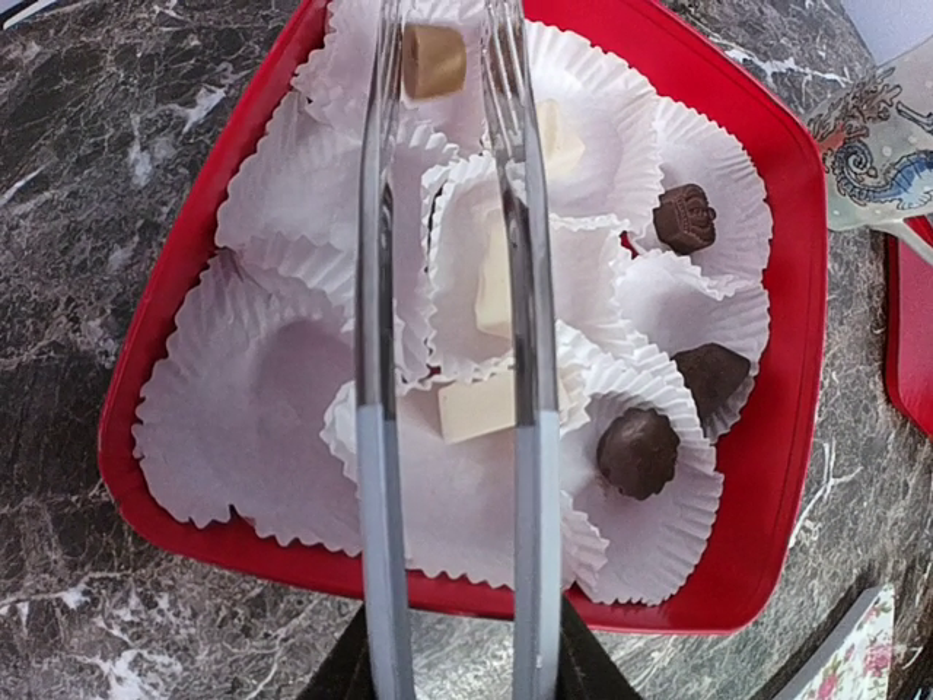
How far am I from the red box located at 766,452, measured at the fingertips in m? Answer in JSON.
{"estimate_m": 0.119}
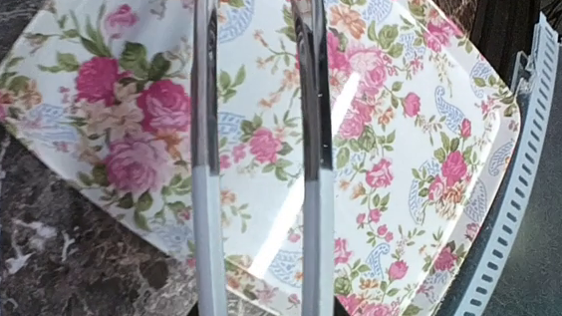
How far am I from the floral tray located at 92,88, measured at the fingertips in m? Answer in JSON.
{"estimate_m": 0.136}
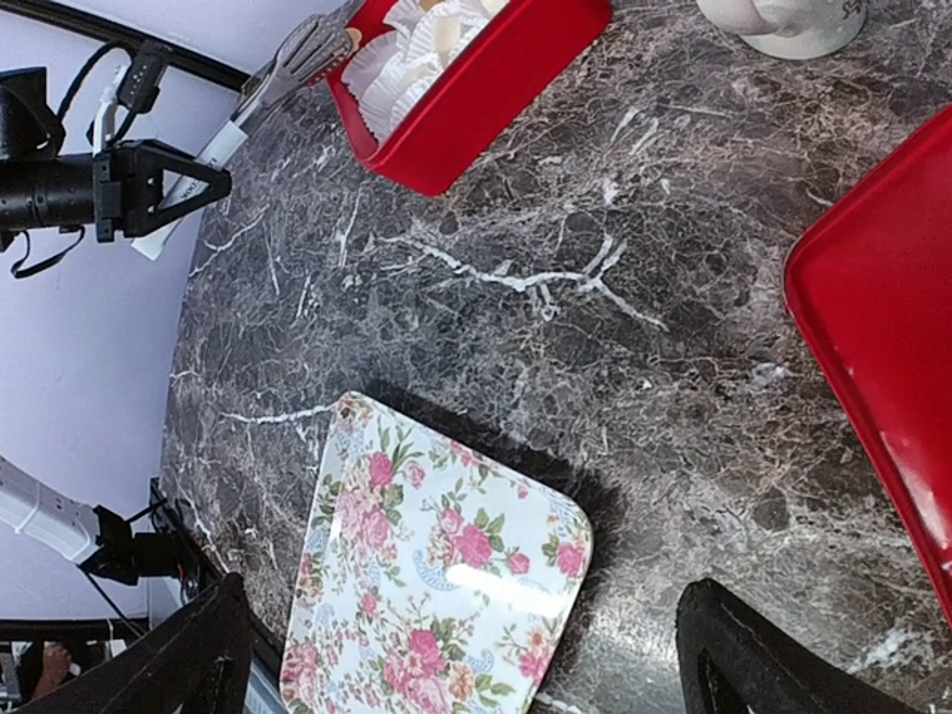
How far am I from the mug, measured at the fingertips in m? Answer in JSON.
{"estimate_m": 0.251}
